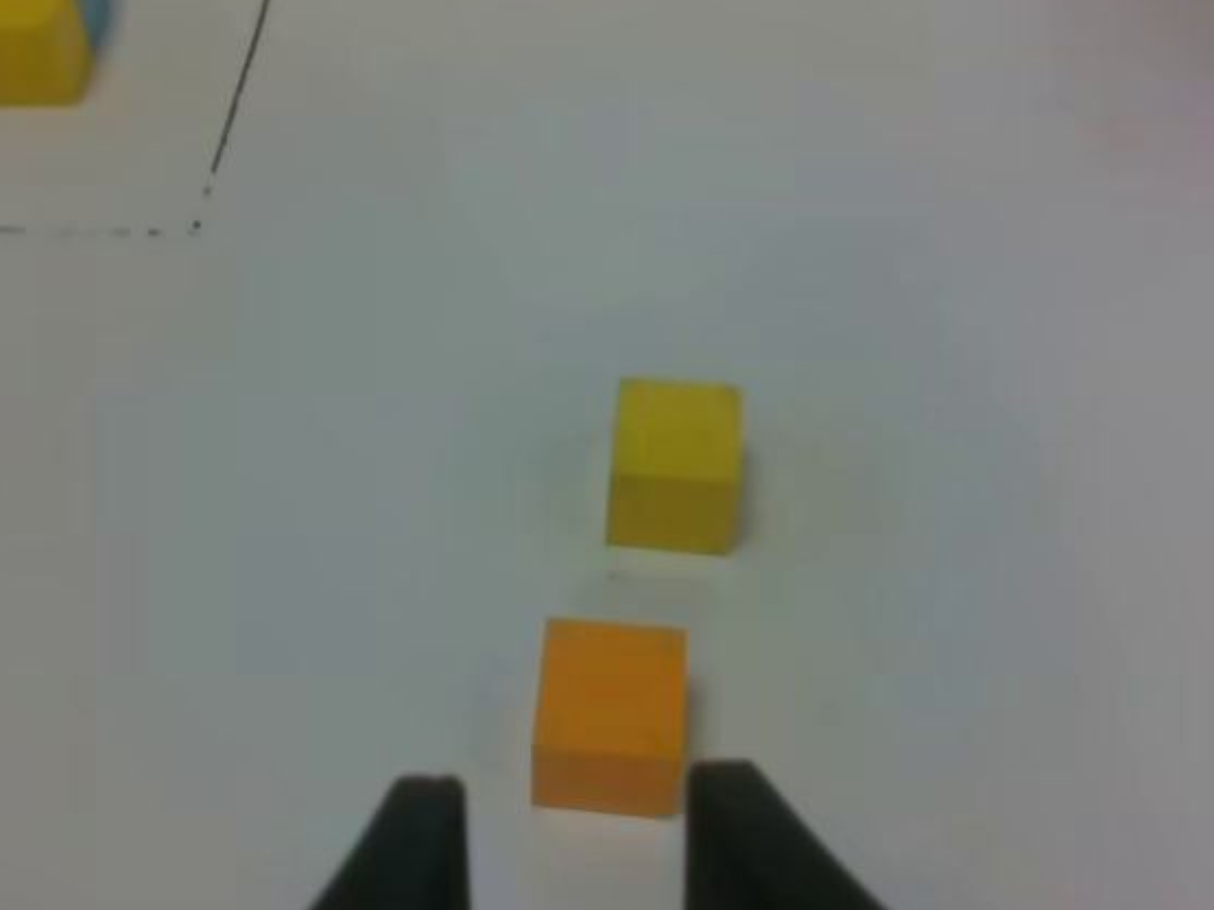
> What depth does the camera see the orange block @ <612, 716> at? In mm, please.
362 millimetres
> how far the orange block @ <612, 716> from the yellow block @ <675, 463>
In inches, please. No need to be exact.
4 inches
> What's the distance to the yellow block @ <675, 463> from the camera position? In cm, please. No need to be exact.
41 centimetres
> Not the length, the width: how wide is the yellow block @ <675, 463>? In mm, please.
40 millimetres
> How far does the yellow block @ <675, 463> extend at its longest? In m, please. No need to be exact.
0.06 metres
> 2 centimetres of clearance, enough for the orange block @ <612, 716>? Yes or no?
no
